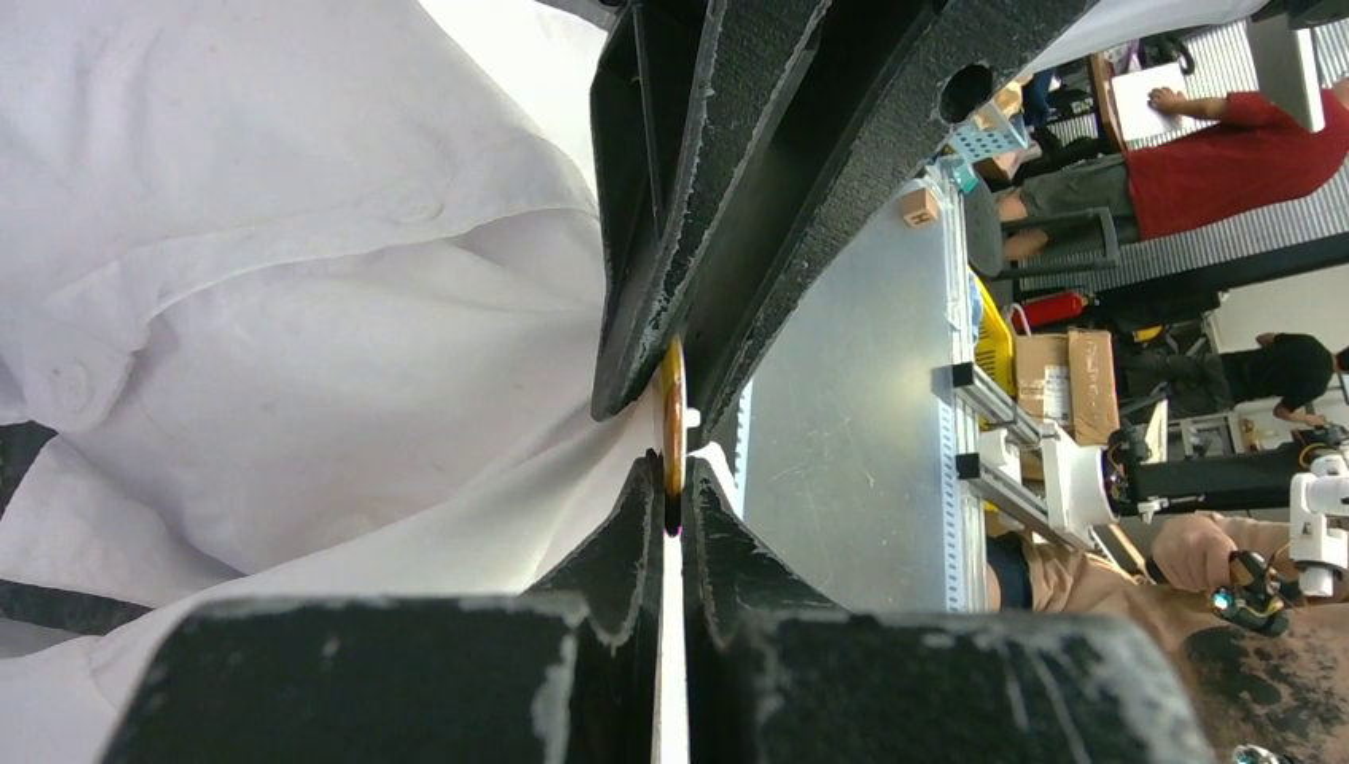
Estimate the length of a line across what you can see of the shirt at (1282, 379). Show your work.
Physical size ~ 38.5 cm
Edges: (1270, 343), (1293, 409)
Size in pixels = sqrt((1293 - 1270)**2 + (409 - 343)**2) = 70 px
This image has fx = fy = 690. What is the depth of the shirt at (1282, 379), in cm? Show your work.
Distance from the camera = focal length * physical size / size in pixels = 690 * 38.5 / 70 = 379.5 cm
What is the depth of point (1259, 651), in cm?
79.2
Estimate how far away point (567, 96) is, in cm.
41.3
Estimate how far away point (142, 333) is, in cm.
21.4
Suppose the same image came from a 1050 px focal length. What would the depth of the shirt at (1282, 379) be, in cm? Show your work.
Distance from the camera = focal length * physical size / size in pixels = 1050 * 38.5 / 70 = 577.5 cm
